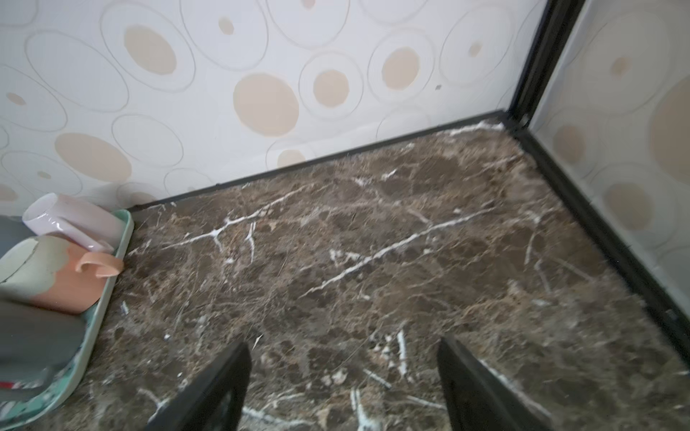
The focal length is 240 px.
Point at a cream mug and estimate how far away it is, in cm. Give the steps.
Position in the image: (61, 214)
Edges: (68, 238), (80, 200)
Span in pixels = sqrt((80 - 68)**2 + (238 - 200)**2) = 40 px
Real span ~ 6.2 cm
Distance = focal length * real span / span in pixels = 240 * 6.2 / 40 = 37.2 cm
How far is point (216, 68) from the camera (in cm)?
35.1
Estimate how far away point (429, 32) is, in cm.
34.0
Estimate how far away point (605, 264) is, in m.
0.26
